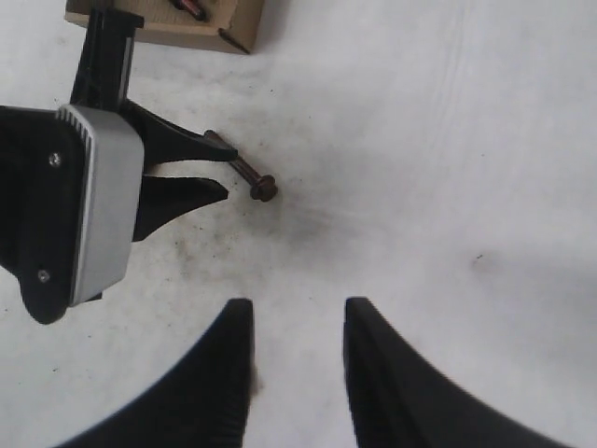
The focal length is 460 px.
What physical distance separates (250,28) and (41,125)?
0.646 feet

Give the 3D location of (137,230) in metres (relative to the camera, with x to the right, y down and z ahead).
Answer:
(-0.086, 0.014, 0.245)

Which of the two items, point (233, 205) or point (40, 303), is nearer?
point (40, 303)

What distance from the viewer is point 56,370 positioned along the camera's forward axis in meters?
0.38

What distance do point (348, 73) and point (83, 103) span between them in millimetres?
167

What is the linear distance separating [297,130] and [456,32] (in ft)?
0.39

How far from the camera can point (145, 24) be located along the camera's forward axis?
13.09 inches

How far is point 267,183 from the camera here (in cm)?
32.0

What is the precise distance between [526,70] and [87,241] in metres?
0.25

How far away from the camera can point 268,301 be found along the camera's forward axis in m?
0.32

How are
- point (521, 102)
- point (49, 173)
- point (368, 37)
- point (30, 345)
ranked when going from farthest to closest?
point (30, 345) → point (368, 37) → point (521, 102) → point (49, 173)

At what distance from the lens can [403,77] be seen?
296 mm

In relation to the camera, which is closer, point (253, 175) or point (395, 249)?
point (395, 249)

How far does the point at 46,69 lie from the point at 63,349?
24.9cm

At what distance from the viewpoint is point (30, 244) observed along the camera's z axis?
17.1 cm

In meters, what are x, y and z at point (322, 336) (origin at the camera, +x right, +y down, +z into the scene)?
(0.015, 0.087, 0.300)

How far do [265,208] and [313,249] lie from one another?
47 mm

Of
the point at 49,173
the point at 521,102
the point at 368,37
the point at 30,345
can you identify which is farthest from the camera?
the point at 30,345

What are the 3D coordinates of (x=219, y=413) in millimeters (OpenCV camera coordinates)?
(-12, 32, 71)

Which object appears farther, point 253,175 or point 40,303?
point 253,175

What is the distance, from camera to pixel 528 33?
10.68 inches

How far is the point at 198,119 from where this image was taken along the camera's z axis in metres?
0.35

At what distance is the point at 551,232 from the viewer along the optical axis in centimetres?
25.7
